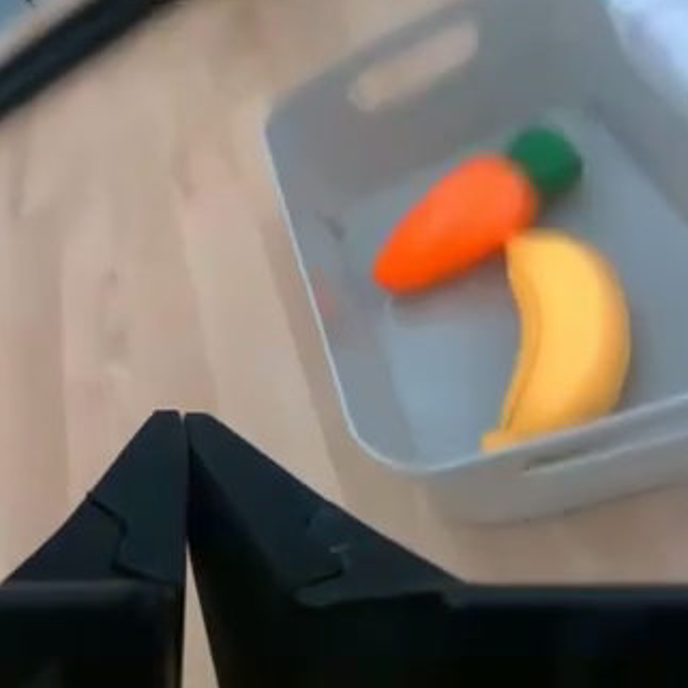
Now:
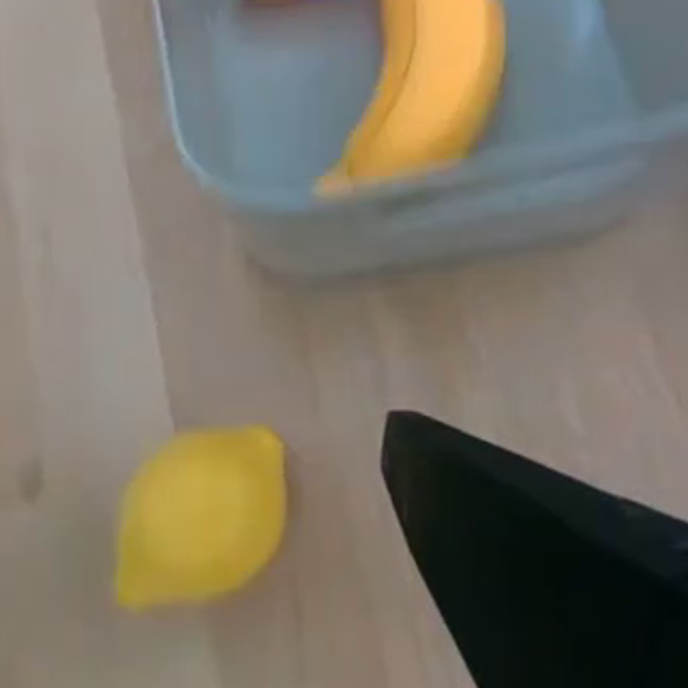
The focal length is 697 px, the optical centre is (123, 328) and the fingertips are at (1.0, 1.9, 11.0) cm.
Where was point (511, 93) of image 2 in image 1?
[646, 344]
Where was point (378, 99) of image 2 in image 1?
[521, 367]
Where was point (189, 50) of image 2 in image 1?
[358, 341]
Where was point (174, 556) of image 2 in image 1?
out of view
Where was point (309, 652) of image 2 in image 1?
out of view
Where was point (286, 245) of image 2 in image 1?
[463, 496]
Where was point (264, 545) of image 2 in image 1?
out of view
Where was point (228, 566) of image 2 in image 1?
out of view
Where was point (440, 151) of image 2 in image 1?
[583, 405]
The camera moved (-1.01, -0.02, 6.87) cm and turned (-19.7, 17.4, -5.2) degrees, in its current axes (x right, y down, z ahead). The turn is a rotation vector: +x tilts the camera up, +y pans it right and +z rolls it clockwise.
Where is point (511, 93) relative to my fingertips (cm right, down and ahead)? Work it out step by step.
In image 1: (646, 344)
Lens distortion: small
With the camera's turn undone = (646, 344) rotated by (19.7, -17.4, 5.2) degrees = (389, 146)
Shift in x = 389 − 511 = -122 px
Pixels from centre = 389 − 123 = 266 px
Depth = (focal length × move right − pixels from centre × move ahead) ÷ shift = (697 × (-1.01) − 266 × 6.87) ÷ (-122) = (-703.97 − 1827.42) ÷ (-122) = -2531.39 ÷ (-122) = 20.7 cm
Right of the camera ≈ 11.7 cm
Down from the camera ≈ -7.1 cm
From the fingertips = (right, down, depth) − fingertips = (11.7, -7.1, 20.7) − (1.0, 1.9, 11.0) = (10.7, -9.0, 9.7) cm
Would closing now pinch that exact spot? no
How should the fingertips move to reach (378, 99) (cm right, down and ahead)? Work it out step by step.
In image 1: (521, 367)
Lens distortion: small
With the camera's turn undone = (521, 367) rotated by (19.7, -17.4, 5.2) degrees = (288, 154)
Shift in x = 288 − 378 = -90 px
Pixels from centre = 288 − 123 = 165 px
Depth = (focal length × move right − pixels from centre × move ahead) ÷ shift = (697 × (-1.01) − 165 × 6.87) ÷ (-90) = (-703.97 − 1133.55) ÷ (-90) = -1837.52 ÷ (-90) = 20.4 cm
Right of the camera = (x − centre x) × depth ÷ focal length = (378 − 123) × 20.4 ÷ 697 = 7.5 cm
Down from the camera = (y − centre y) × depth ÷ focal length = (99 − 328) × 20.4 ÷ 697 = -6.7 cm
From the fingertips = (right, down, depth) − fingertips = (7.5, -6.7, 20.4) − (1.0, 1.9, 11.0) = (6.5, -8.6, 9.4) cm
Would closing now pinch that exact spot? no
